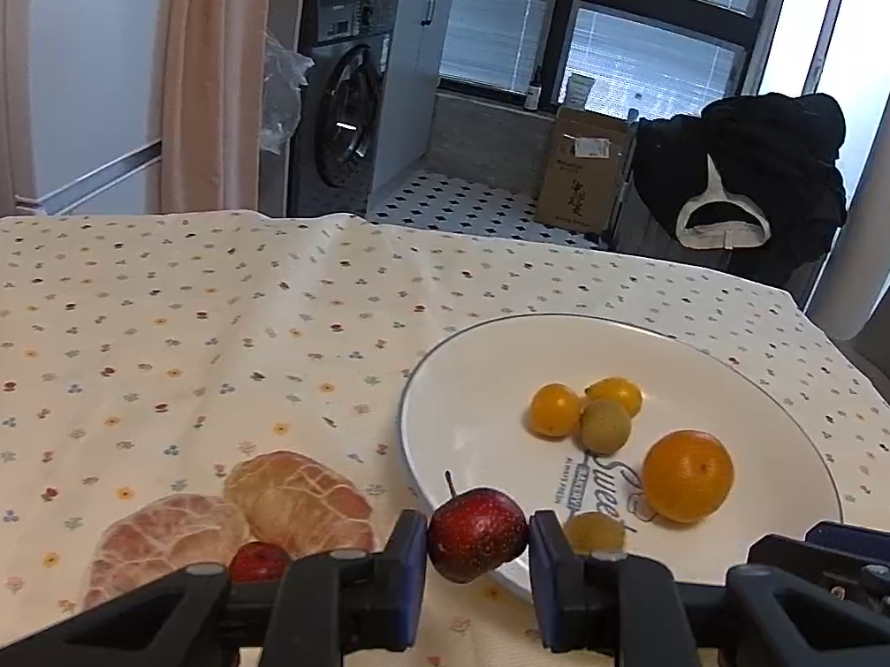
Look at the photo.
If this photo were rotated 90 degrees counterclockwise, would the orange at (x=687, y=475) end up below or above the small red fruit at (x=259, y=559)? -> above
In which direction, leftward or rightward from the camera, would a sideways sweep of the small olive-brown round fruit at (x=603, y=420) bring it into contact with the small red fruit at (x=259, y=559)? -> leftward
If we cropped this photo down to only its left half, would the orange at (x=687, y=475) still be in it? -> no
Between saying the small olive-brown round fruit at (x=603, y=420) is on the photo's right and saying it is on the photo's left, which is the mistake, the second or the first? -> the second
A graduated filter darkens the photo progressively toward its bottom edge. Which of the small red fruit at (x=259, y=559) or the small olive-brown round fruit at (x=603, y=420) gets darkened more? -> the small red fruit
